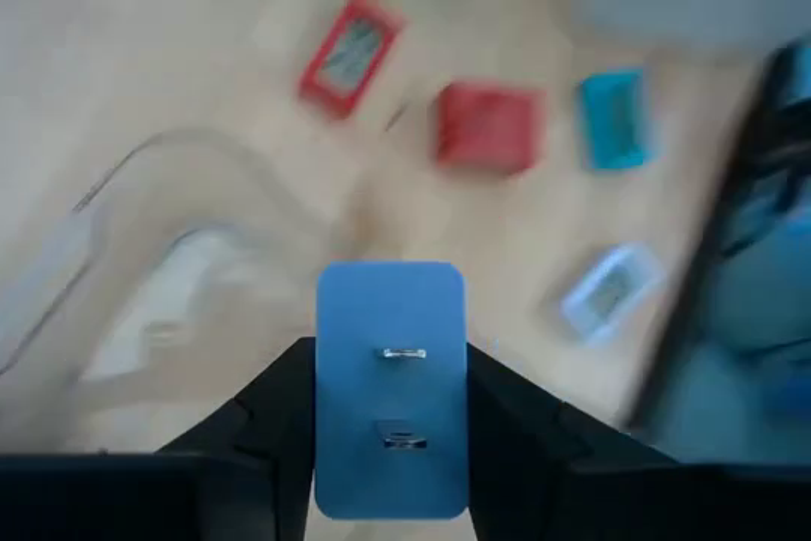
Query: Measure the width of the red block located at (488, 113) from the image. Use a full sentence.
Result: The physical width of the red block located at (488, 113) comes out to 6.1 centimetres.
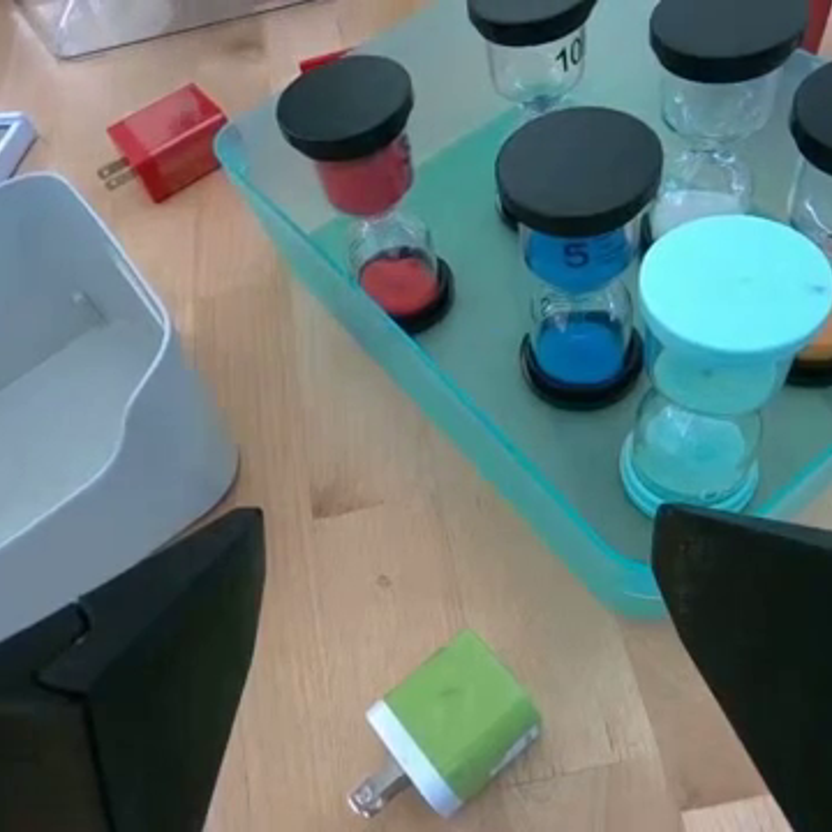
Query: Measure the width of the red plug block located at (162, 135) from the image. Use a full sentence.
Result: The physical width of the red plug block located at (162, 135) comes out to 5.6 centimetres.
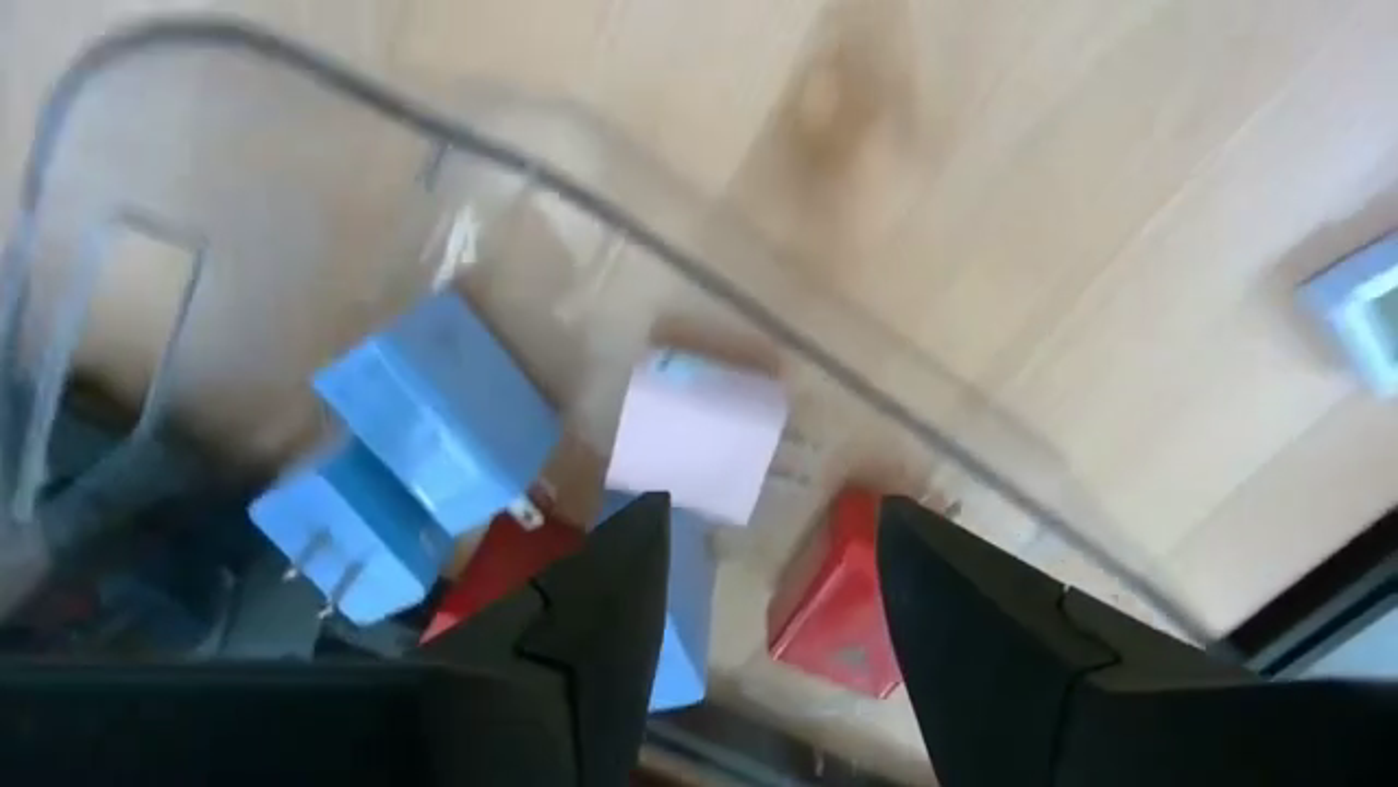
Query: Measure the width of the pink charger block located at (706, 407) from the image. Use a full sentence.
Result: The physical width of the pink charger block located at (706, 407) comes out to 4.3 centimetres.
